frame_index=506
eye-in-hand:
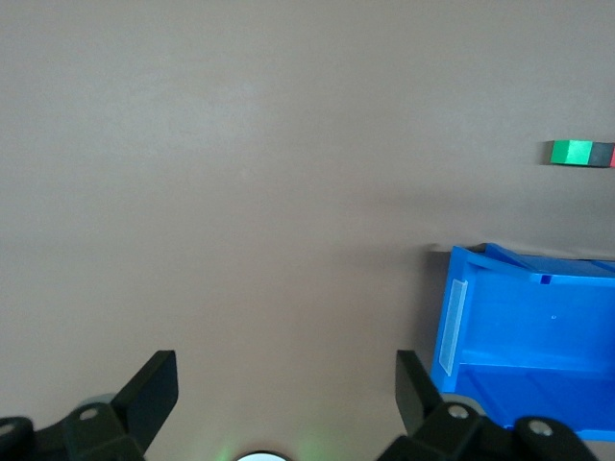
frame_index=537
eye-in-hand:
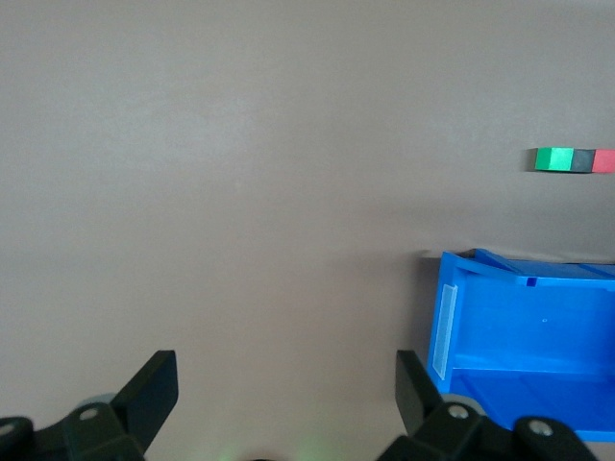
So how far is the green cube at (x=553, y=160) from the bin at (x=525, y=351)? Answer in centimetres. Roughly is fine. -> 34
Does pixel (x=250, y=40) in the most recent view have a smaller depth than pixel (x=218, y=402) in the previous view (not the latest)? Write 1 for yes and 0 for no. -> 1
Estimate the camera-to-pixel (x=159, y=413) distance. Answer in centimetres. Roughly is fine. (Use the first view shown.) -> 13
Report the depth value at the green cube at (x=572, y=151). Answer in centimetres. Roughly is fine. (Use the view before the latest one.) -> 55
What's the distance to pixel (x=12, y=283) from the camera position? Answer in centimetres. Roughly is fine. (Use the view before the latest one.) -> 64
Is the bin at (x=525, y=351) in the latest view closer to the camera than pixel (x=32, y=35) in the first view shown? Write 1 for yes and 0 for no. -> 0
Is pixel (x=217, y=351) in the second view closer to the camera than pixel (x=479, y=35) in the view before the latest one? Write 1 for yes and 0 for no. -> 0
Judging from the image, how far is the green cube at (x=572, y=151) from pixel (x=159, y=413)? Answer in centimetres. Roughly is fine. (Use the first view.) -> 64
